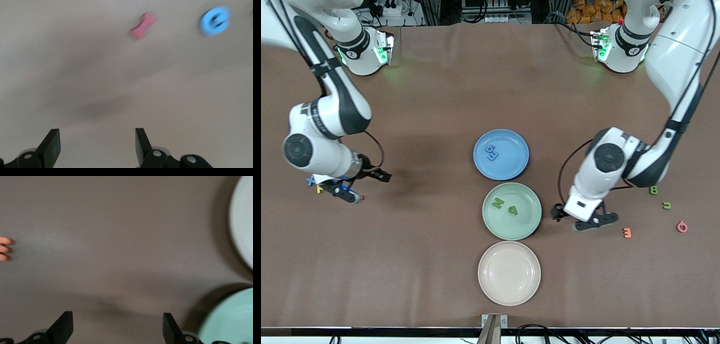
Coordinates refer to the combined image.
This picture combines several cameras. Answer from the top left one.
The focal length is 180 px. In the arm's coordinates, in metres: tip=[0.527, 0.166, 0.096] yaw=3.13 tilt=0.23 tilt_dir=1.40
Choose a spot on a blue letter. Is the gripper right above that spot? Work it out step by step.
Blue letter: at (215, 21)
Where the gripper would land: (103, 88)
Gap right in the image ≈ 0.145 m
Gap up in the image ≈ 0.095 m
Image right, in the arm's axes = (cos(yaw), sin(yaw)) = (cos(3.13), sin(3.13)) = (-1.000, 0.012)
Image up, in the arm's axes = (-sin(yaw), cos(yaw)) = (-0.012, -1.000)
Move = gap right × image right + gap up × image up = 0.145 × (-1.000, 0.012) + 0.095 × (-0.012, -1.000) = (-0.146, -0.093) m
Goal = tip + move = (0.527, 0.166) + (-0.146, -0.093) = (0.381, 0.073) m
Distance to move = √((-0.146)² + (-0.093)²) = 0.173 m
Lined up (within 0.02 m)? 0.173 ≥ 0.02, so no
